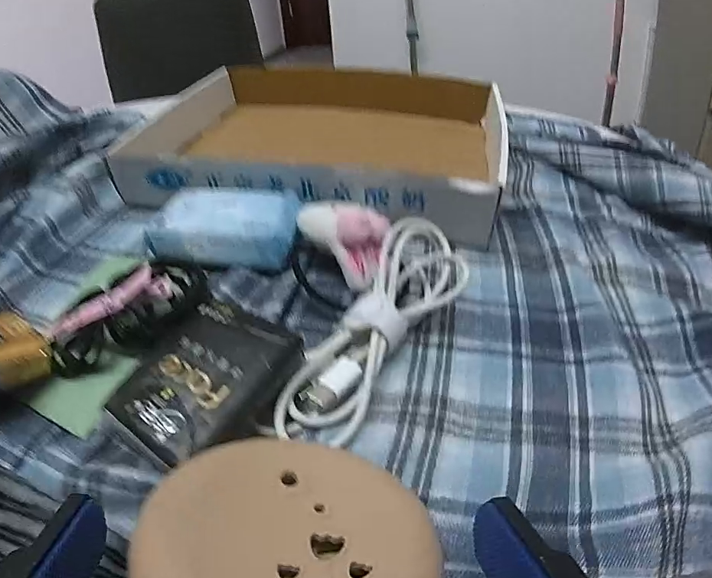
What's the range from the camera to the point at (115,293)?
6.8 in, roughly.
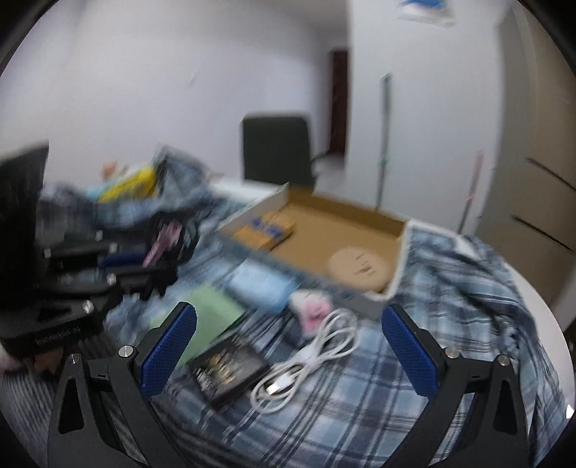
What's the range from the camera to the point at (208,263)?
12.0 in, roughly.
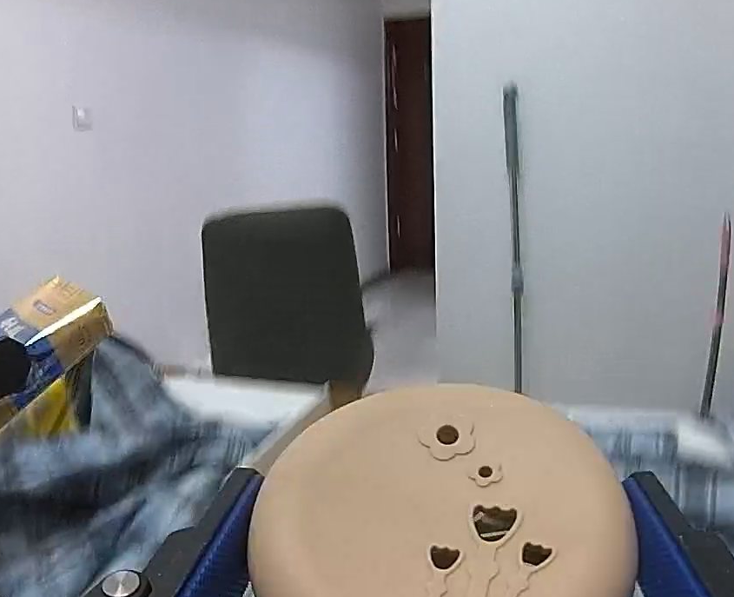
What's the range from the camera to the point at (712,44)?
42.5 in, roughly.
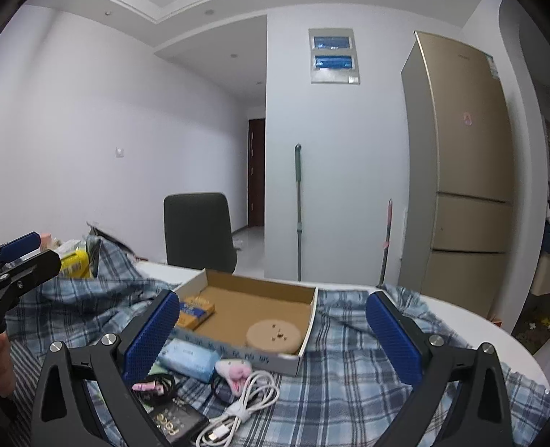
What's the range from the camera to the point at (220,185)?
132.9 in, roughly.
